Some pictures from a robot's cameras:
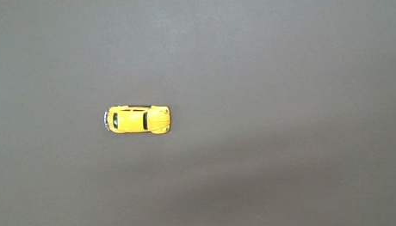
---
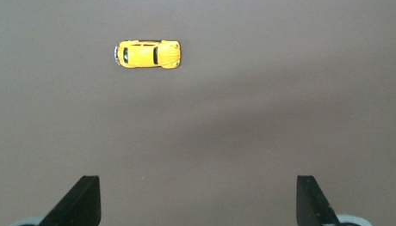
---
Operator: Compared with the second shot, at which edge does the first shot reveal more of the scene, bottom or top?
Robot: top
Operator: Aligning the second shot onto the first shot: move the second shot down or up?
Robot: down
